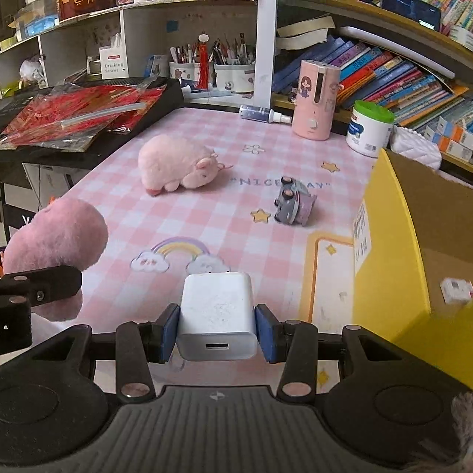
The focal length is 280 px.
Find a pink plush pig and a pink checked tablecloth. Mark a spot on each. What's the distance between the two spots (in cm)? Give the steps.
Pink plush pig: pixel (175, 164), depth ≈ 34.6 cm
Pink checked tablecloth: pixel (225, 228), depth ≈ 33.4 cm
Offset across the image ≈ 10.7 cm
Depth offset = 34.6 − 33.4 = 1.2 cm
Total distance = √(offset across the image² + depth offset²) = √(10.7² + 1.2²) = 10.8 cm
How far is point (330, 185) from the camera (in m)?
0.408
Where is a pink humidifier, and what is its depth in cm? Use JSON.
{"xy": [314, 99], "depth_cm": 46.4}
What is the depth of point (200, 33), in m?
0.735
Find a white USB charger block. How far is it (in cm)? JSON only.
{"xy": [216, 313], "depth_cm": 13.1}
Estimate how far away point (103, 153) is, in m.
0.471
